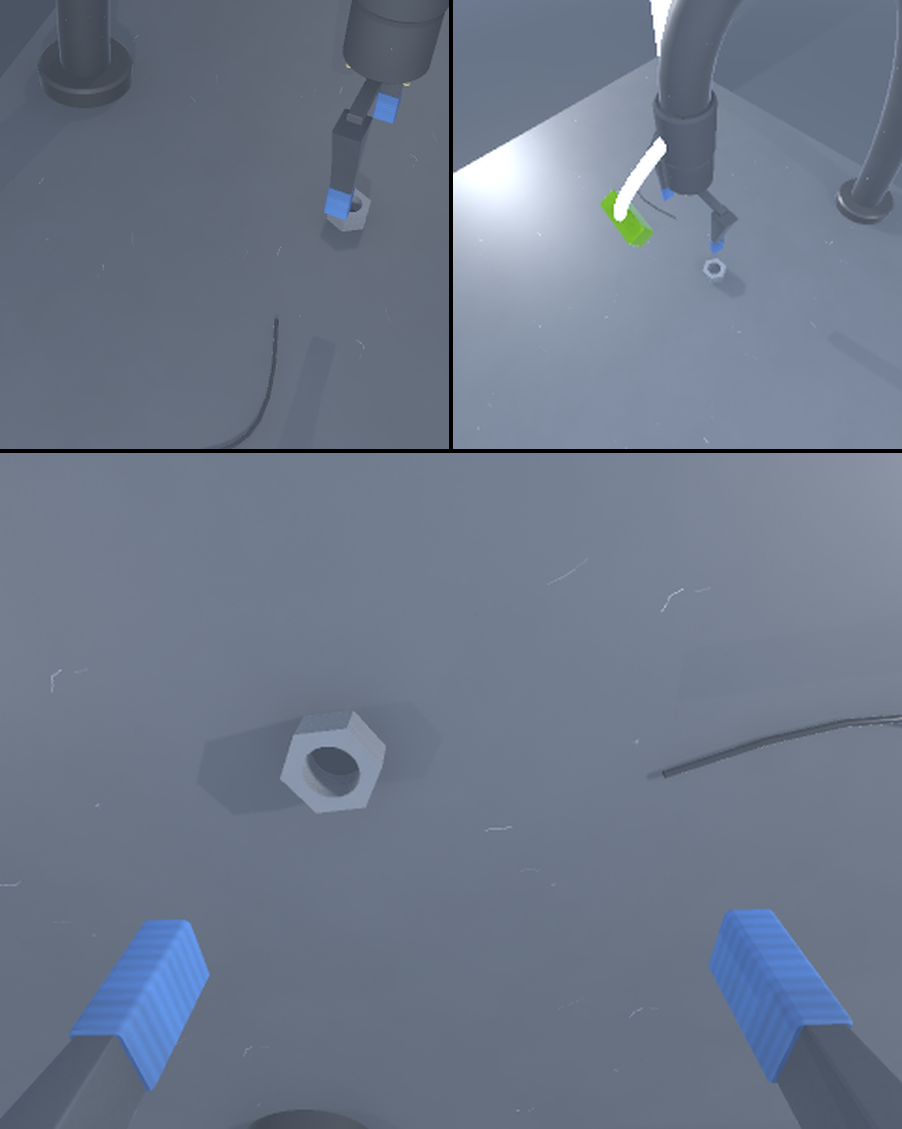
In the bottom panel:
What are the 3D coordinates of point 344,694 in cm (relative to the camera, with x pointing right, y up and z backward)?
(-3.9, 3.5, -19.2)

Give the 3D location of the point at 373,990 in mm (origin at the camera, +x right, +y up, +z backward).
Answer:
(-40, -103, -273)

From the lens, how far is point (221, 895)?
0.781ft

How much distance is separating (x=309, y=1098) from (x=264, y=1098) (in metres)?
0.026

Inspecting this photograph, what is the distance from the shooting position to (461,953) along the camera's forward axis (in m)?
0.261

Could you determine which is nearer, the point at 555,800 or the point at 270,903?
the point at 555,800

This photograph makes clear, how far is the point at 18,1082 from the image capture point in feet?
0.998

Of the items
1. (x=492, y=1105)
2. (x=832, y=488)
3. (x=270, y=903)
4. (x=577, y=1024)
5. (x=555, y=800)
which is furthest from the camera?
(x=492, y=1105)

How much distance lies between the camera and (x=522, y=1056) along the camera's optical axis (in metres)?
0.303

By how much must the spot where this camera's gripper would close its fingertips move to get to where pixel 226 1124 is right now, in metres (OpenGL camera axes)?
(-0.141, -0.178, -0.225)

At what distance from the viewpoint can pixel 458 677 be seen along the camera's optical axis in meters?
0.190

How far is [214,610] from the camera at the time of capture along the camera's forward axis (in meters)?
0.176

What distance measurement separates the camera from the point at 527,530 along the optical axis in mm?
167

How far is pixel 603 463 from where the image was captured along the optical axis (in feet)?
0.518

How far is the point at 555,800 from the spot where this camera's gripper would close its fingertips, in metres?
0.121

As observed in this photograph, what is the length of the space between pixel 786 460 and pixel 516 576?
0.085 m

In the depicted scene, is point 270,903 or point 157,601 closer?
point 157,601

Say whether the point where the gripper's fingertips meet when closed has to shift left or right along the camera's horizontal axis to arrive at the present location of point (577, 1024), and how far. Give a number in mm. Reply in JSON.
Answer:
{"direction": "right", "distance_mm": 68}

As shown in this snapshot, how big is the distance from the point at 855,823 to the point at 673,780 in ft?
0.283

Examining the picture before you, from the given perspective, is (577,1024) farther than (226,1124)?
No

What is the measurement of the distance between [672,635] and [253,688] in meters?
0.148

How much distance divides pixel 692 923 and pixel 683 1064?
115 millimetres

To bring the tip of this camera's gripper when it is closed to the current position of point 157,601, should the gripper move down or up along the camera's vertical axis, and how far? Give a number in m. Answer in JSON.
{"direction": "up", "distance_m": 0.093}

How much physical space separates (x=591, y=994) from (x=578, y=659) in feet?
0.591

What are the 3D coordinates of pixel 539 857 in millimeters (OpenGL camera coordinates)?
(39, -29, -232)

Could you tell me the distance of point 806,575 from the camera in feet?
0.576

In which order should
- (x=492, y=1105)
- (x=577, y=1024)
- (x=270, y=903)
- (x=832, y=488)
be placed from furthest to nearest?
(x=492, y=1105) > (x=577, y=1024) > (x=270, y=903) > (x=832, y=488)
